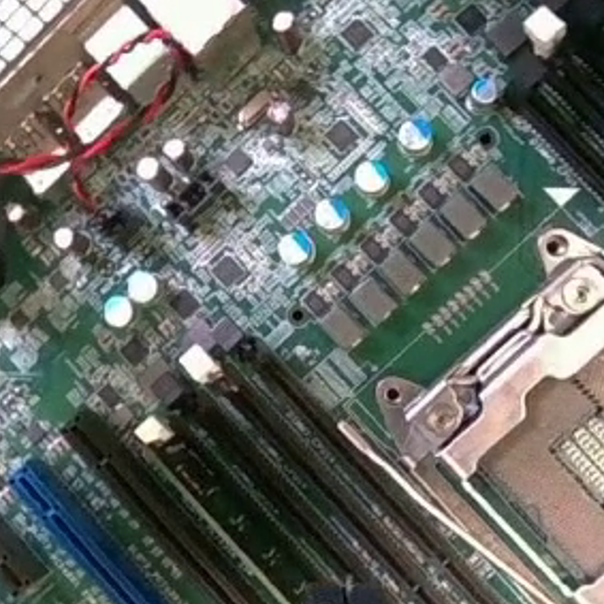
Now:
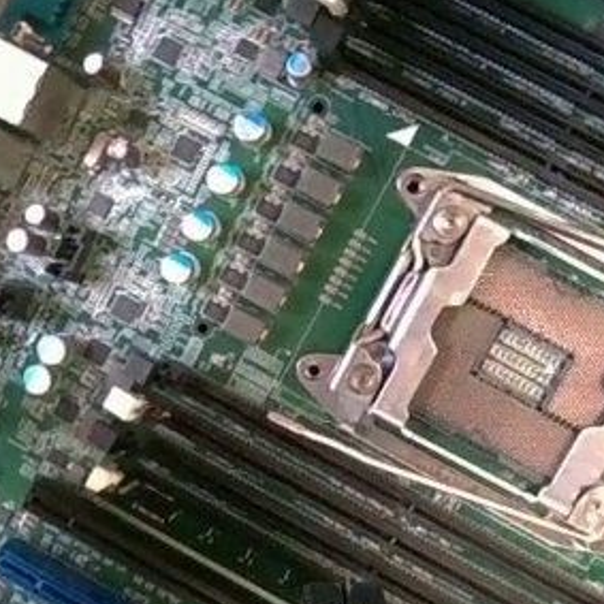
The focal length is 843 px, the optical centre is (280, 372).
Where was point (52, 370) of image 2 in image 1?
[135, 307]
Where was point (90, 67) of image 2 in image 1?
[279, 24]
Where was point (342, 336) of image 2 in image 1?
[433, 370]
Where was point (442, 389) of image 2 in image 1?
[516, 455]
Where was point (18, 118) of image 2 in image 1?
[196, 49]
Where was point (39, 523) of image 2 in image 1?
[68, 453]
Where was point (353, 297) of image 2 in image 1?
[456, 335]
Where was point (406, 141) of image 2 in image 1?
[561, 201]
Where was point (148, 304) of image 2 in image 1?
[251, 274]
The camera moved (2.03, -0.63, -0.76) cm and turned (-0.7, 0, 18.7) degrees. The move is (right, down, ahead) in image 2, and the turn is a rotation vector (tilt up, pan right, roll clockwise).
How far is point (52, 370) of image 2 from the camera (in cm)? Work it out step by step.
Match in image 1: (135, 307)
Lens distortion: small
Without the rotation = (135, 307) rotated by (0.7, 0, -18.7) degrees = (120, 347)
Shift in x = 120 - 52 = 68 px
Pixels from centre = 120 - 280 = -160 px
Depth = (focal length * move right - pixels from centre * move ahead) / shift = (843 * 2.03 - (-160) * (-0.76)) / 68 = (1711.29 - 121.6) / 68 = 1589.69 / 68 = 23.4 cm
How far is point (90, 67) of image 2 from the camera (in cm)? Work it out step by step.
Match in image 1: (279, 24)
Lens distortion: small
Without the rotation = (279, 24) rotated by (0.7, 0, -18.7) degrees = (165, 31)
Shift in x = 165 - 90 = 75 px
Pixels from centre = 165 - 280 = -115 px
Depth = (focal length * move right - pixels from centre * move ahead) / shift = (843 * 2.03 - (-115) * (-0.76)) / 75 = (1711.29 - 87.4) / 75 = 1623.89 / 75 = 21.7 cm
